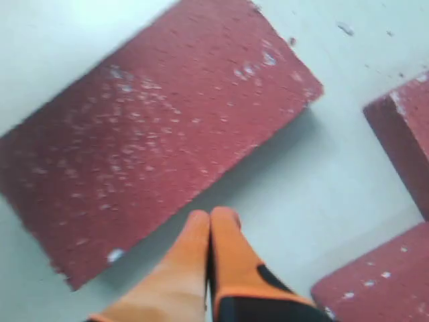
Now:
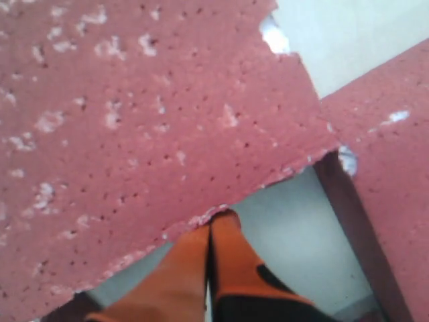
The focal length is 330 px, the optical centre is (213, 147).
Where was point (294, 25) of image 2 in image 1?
[304, 242]
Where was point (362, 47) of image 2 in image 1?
[340, 254]
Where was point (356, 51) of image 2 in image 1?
[337, 256]
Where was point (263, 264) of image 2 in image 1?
on the gripper
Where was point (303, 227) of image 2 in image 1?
out of view
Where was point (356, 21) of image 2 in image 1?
[335, 241]
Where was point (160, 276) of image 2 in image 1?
on the gripper
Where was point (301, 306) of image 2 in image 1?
on the gripper
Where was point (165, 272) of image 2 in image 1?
on the gripper
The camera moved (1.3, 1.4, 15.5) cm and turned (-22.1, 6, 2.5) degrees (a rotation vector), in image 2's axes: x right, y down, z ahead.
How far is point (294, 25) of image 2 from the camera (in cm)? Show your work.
Same point in image 1: (304, 242)
Lens distortion: small
Without the rotation = (304, 242) rotated by (22.1, -6, -2.5) degrees = (266, 108)
Parallax in y = 108 - 25 = 83 px
Pixels from centre = 108 - 147 = -39 px
Depth = (focal length * move down - pixels from centre * move ahead) / parallax = (330 * 1.4 - (-39) * 15.5) / 83 = (462 - (-604.5)) / 83 = 1066.5 / 83 = 12.8 cm
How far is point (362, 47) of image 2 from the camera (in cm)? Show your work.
Same point in image 1: (340, 254)
Lens distortion: small
Without the rotation = (340, 254) rotated by (22.1, -6, -2.5) degrees = (298, 117)
Parallax in y = 117 - 47 = 70 px
Pixels from centre = 117 - 147 = -30 px
Depth = (focal length * move down - pixels from centre * move ahead) / parallax = (330 * 1.4 - (-30) * 15.5) / 70 = (462 - (-465)) / 70 = 927 / 70 = 13.2 cm
